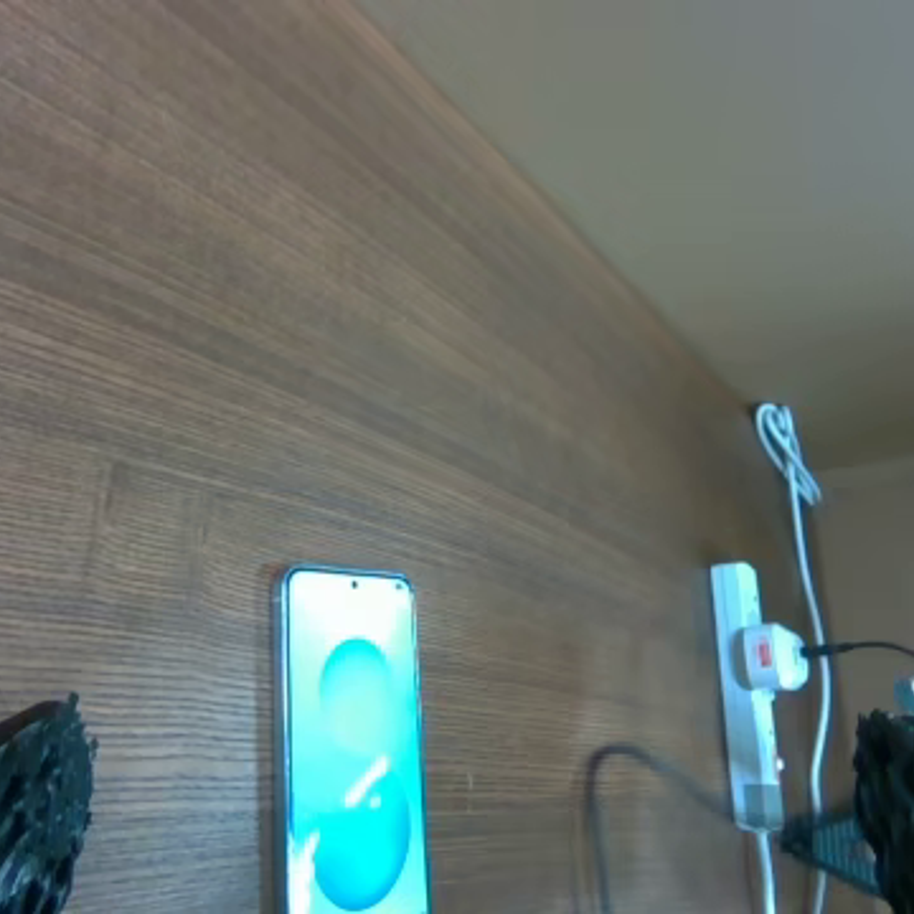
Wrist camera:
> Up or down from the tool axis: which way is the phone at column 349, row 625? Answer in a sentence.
It's down in the gripper's frame.
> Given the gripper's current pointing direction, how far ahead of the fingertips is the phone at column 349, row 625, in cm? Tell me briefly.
Around 18.2 centimetres to go.
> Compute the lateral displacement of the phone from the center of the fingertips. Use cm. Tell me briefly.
5.3 centimetres left.
